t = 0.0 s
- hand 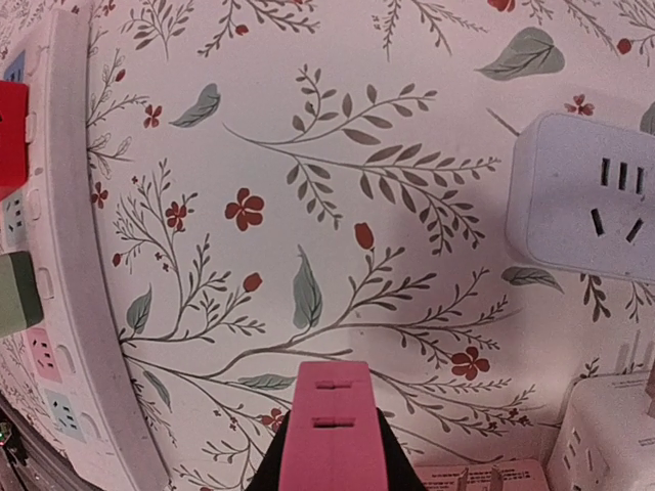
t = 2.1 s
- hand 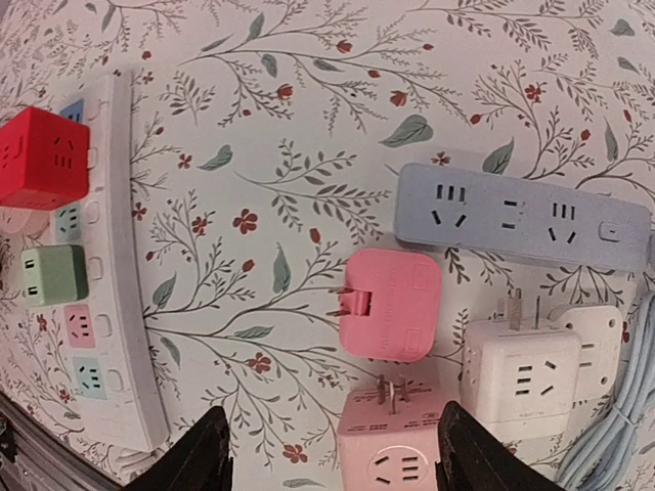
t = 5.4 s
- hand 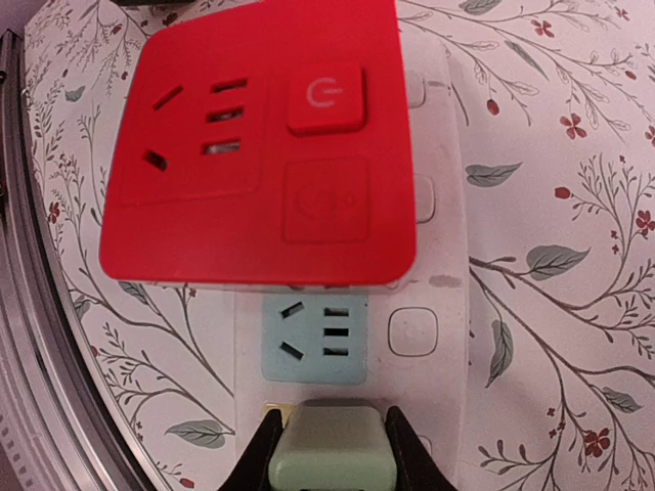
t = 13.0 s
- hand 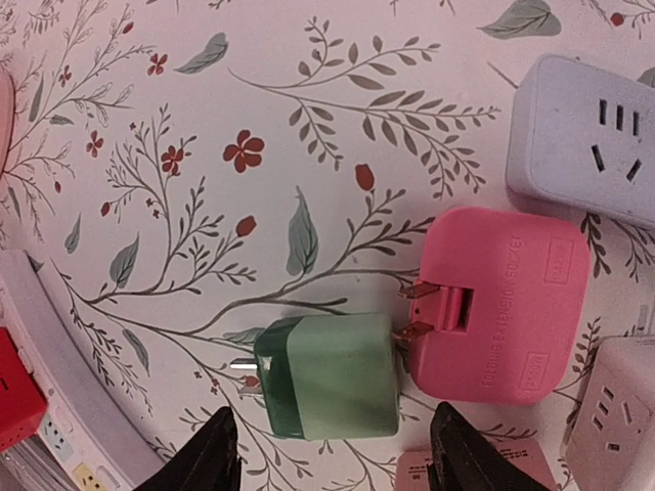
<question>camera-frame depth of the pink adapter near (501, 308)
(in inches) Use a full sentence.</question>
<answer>The depth of the pink adapter near (501, 308) is 3.8 inches.</answer>
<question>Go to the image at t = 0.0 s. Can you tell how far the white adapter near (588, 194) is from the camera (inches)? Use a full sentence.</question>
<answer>The white adapter near (588, 194) sits 3.0 inches from the camera.</answer>
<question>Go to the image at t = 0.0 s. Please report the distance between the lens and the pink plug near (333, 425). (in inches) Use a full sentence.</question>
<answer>Along the camera's viewing axis, the pink plug near (333, 425) is 2.4 inches out.</answer>
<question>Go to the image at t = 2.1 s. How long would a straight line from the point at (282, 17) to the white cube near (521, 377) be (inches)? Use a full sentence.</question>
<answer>The segment joining the point at (282, 17) and the white cube near (521, 377) has a length of 11.1 inches.</answer>
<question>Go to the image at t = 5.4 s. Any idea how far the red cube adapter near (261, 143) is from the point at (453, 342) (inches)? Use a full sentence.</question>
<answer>The red cube adapter near (261, 143) and the point at (453, 342) sit about 3.2 inches from each other.</answer>
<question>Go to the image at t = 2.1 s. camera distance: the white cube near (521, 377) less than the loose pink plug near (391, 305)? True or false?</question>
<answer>true</answer>
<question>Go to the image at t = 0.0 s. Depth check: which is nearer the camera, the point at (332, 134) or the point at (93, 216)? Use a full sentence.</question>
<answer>Looking at the point at (332, 134) and the point at (93, 216), what sits nearer the lens is the point at (332, 134).</answer>
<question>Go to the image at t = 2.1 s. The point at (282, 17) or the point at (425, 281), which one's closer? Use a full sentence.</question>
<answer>Between the point at (425, 281) and the point at (282, 17), the one closer to the camera is the point at (425, 281).</answer>
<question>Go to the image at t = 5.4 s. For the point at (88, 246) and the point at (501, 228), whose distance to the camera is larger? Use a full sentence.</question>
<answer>Of the two, the point at (88, 246) and the point at (501, 228), the farther is the point at (88, 246).</answer>
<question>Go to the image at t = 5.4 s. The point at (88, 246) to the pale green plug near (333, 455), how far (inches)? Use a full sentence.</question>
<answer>Between the point at (88, 246) and the pale green plug near (333, 455), the distance is 7.0 inches.</answer>
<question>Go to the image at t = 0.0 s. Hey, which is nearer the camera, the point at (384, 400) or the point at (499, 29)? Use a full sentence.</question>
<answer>In the comparison between the point at (384, 400) and the point at (499, 29), the closer to the camera is the point at (499, 29).</answer>
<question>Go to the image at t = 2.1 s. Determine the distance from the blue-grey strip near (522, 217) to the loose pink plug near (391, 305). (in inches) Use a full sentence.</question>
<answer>The distance separating the blue-grey strip near (522, 217) and the loose pink plug near (391, 305) is roughly 3.5 inches.</answer>
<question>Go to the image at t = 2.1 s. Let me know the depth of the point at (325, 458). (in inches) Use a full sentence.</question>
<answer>The range from the camera to the point at (325, 458) is 8.5 inches.</answer>
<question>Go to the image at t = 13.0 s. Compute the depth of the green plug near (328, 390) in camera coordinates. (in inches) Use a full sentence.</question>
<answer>The estimated depth of the green plug near (328, 390) from the camera is 4.0 inches.</answer>
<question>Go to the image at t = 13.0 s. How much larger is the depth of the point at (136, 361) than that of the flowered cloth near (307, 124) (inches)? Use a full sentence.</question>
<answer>The depth of the point at (136, 361) minus the depth of the flowered cloth near (307, 124) comes out to 1.3 inches.</answer>
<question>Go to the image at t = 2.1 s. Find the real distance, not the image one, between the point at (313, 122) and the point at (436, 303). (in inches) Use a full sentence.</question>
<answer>The 3D distance between the point at (313, 122) and the point at (436, 303) comes to 5.4 inches.</answer>
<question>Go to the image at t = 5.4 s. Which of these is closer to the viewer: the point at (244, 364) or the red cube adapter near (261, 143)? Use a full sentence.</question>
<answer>Checking the point at (244, 364) against the red cube adapter near (261, 143), the one with less depth is the red cube adapter near (261, 143).</answer>
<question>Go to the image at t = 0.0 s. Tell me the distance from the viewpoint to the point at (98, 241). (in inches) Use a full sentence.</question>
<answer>The estimated depth of the point at (98, 241) from the camera is 6.4 inches.</answer>
